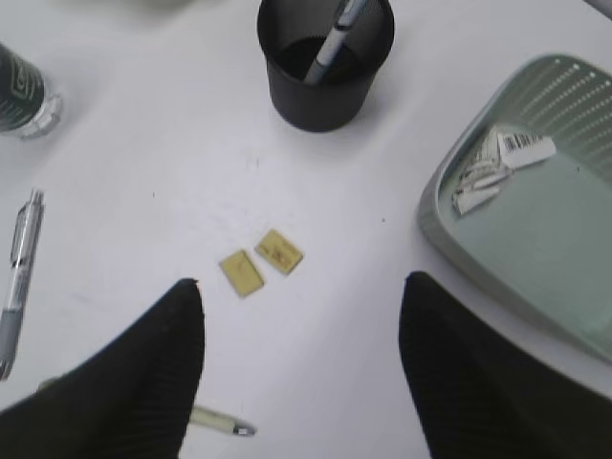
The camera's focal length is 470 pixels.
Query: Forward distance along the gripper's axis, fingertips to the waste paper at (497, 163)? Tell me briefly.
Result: About 23.6cm.
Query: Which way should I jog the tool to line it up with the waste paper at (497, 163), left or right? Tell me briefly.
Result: Right!
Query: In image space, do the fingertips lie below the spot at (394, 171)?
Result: Yes.
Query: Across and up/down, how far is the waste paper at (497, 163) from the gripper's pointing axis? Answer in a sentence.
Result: Shift 15.1cm to the right and 4.1cm down.
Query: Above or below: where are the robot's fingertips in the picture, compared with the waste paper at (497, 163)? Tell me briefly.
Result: The robot's fingertips appear below the waste paper at (497, 163) in the picture.
